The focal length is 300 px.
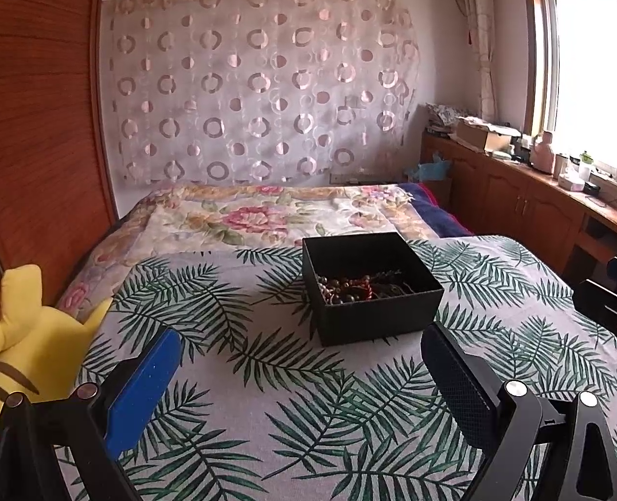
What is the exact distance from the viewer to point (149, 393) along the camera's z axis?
80mm

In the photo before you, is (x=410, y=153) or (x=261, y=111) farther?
(x=410, y=153)

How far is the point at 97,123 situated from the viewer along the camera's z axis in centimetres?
93.5

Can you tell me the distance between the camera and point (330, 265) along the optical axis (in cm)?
37.5

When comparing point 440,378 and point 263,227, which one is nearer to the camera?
point 440,378

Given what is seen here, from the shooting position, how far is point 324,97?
191.7 cm

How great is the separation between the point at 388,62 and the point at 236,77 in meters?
1.098

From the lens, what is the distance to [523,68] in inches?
53.30

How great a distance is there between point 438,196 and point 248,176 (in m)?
1.355

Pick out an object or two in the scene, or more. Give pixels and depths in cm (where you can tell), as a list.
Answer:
- black open box (371, 291)
- floral blanket (273, 215): 124.0 cm
- wooden wardrobe (24, 115)
- wooden cabinet (542, 208): 114.1 cm
- yellow plush toy (17, 359)

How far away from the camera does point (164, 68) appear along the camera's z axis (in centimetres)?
160.2

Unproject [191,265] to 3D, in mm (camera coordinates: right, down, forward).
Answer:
(-169, 22, 410)

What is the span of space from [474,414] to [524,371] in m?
0.268

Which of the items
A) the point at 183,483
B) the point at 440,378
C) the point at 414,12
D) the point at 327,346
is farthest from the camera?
the point at 414,12

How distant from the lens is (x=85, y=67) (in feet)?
2.477

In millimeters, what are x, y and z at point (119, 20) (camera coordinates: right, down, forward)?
(-1322, -1615, 1317)

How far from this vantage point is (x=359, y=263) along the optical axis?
0.380 metres

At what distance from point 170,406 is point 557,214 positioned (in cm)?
156.5
